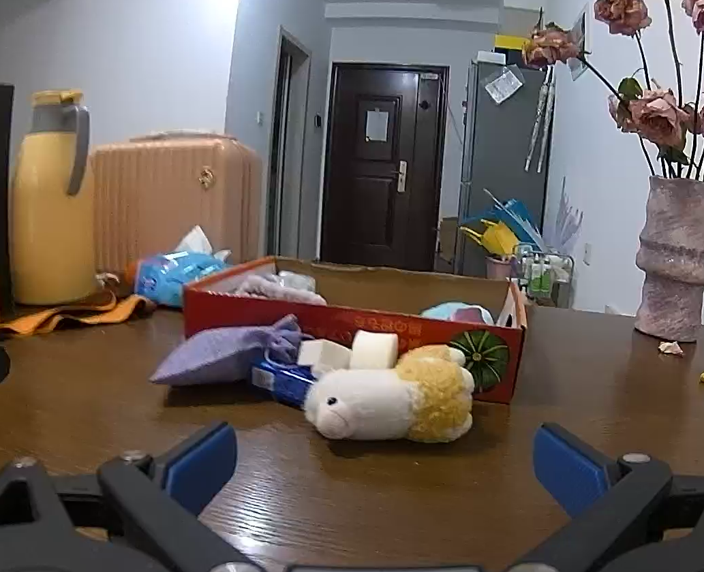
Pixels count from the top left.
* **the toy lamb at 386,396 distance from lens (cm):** 33
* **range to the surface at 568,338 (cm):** 63
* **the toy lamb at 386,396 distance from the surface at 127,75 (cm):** 340
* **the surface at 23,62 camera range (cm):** 313
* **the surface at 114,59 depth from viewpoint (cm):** 297
